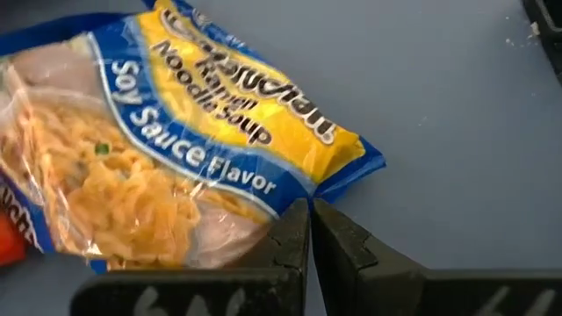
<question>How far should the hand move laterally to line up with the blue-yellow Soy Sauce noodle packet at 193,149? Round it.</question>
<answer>Probably 4cm left.</answer>
